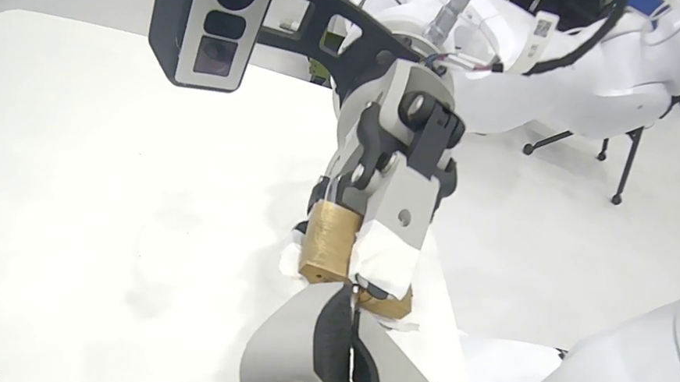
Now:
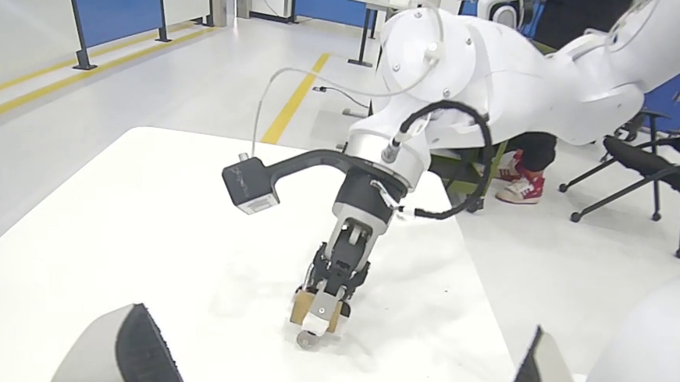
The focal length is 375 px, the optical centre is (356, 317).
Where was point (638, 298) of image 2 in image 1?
[572, 244]
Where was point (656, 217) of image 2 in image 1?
[602, 157]
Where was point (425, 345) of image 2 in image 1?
hidden
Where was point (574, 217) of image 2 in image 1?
[526, 149]
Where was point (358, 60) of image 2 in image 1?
out of view
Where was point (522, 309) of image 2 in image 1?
[466, 249]
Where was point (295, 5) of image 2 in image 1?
out of view
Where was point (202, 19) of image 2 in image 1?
out of view
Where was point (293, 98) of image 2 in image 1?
out of view
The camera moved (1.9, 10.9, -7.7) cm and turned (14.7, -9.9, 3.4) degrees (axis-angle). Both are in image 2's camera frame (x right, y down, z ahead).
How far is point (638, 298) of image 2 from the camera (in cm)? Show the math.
In image 1: (572, 244)
Lens distortion: too large to triangulate
Estimated depth ≈ 178.1 cm
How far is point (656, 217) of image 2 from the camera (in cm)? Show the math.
In image 1: (602, 157)
Lens distortion: too large to triangulate
Estimated depth ≈ 251.6 cm
